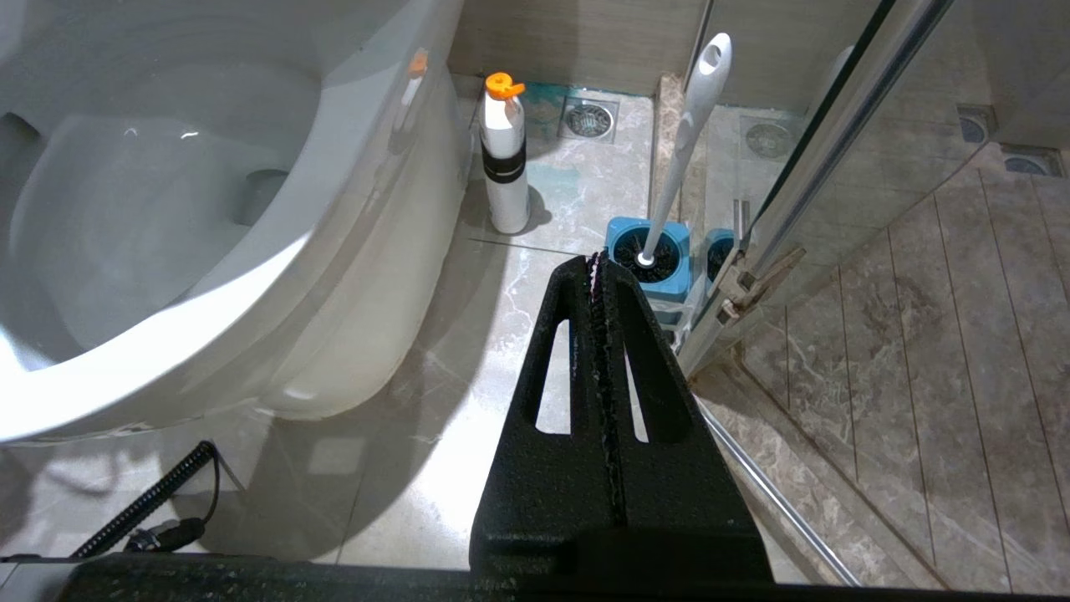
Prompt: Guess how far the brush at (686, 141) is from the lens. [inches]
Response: That's 18.1 inches.

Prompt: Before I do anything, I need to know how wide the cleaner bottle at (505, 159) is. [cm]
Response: About 5.7 centimeters.

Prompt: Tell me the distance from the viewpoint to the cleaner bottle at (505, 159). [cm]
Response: Looks like 68.7 centimeters.

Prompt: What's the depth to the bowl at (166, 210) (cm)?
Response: About 55.3 centimeters.

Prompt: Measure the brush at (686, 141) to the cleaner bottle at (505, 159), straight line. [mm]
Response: Around 288 millimeters, point to point.

